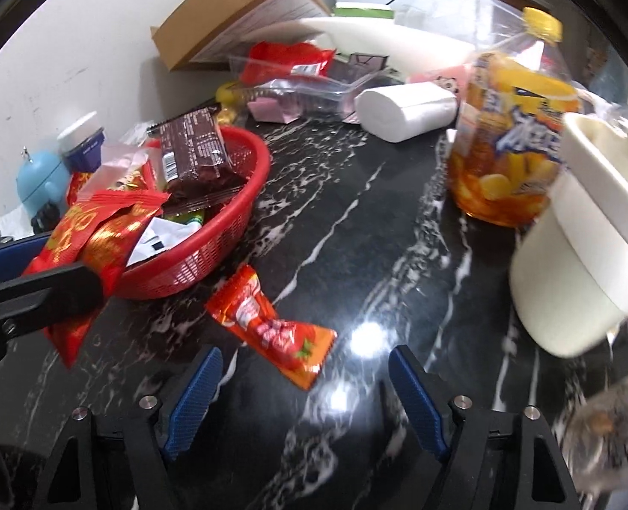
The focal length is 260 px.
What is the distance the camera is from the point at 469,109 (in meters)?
0.157

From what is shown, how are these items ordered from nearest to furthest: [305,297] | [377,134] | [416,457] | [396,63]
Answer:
[416,457] → [305,297] → [377,134] → [396,63]

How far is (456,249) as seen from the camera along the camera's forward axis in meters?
0.182

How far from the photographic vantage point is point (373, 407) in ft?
0.386

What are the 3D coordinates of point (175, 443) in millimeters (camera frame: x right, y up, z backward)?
(-42, -57, -57)

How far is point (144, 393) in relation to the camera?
0.120 m

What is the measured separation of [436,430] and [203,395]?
0.287ft

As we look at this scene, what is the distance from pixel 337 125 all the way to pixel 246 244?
224mm

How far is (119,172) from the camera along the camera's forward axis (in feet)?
0.533

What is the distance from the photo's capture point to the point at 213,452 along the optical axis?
0.102 metres

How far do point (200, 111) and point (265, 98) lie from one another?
15.7 cm

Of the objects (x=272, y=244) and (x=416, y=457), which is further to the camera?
(x=272, y=244)

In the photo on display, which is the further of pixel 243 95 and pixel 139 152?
pixel 243 95

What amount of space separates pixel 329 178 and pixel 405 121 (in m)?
0.114

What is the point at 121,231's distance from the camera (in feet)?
0.252

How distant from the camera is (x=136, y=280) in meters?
0.105

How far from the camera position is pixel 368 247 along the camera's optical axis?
0.184m

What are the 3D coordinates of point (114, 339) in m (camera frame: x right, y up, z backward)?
(-0.144, -0.057, -0.142)

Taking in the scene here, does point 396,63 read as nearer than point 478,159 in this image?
No

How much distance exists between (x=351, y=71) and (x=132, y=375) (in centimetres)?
42.4

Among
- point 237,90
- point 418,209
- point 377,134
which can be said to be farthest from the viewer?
point 237,90

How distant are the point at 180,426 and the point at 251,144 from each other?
0.587 ft

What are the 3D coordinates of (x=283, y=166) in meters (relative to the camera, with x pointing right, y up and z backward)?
(-0.031, 0.090, -0.256)
